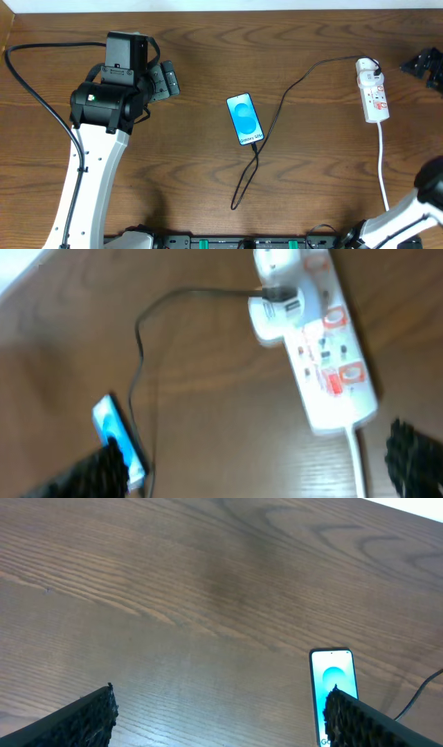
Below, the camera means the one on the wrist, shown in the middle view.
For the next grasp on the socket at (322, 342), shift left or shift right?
Right, as far as I can tell.
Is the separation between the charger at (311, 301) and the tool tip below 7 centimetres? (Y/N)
N
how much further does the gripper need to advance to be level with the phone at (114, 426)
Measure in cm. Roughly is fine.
Close to 30 centimetres.
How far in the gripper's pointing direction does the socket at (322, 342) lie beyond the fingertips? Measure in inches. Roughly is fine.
7 inches ahead.
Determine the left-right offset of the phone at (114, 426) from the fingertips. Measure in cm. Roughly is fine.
Maybe 23 centimetres to the left.
